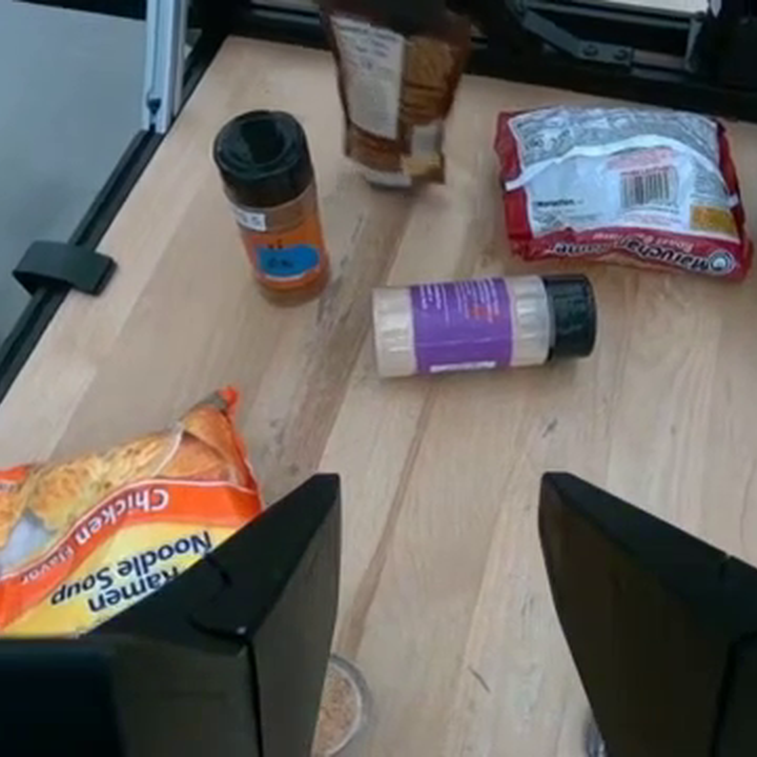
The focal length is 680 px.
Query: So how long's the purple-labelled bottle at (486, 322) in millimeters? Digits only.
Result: 111
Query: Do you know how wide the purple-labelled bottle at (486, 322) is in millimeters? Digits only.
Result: 46
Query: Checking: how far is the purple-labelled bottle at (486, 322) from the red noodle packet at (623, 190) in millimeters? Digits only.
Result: 115
